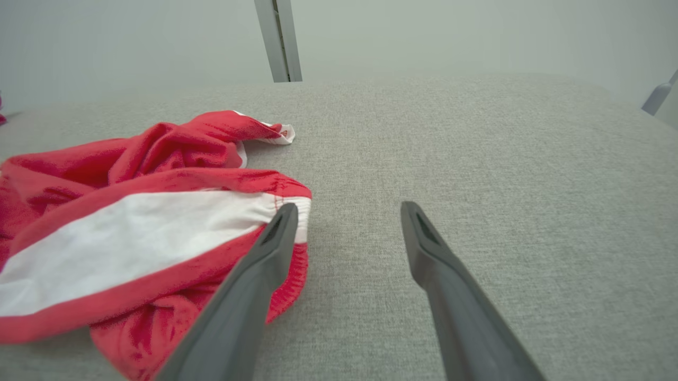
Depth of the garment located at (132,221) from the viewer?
Approximately 0.114 m
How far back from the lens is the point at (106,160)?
Approximately 0.171 m
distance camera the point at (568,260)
Approximately 0.149 m
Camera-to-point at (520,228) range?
Approximately 0.166 m
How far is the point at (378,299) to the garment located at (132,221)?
Approximately 0.125 m
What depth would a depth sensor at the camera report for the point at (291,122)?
Approximately 0.270 m
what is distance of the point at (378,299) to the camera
Approximately 0.141 m
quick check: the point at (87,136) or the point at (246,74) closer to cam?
The point at (87,136)
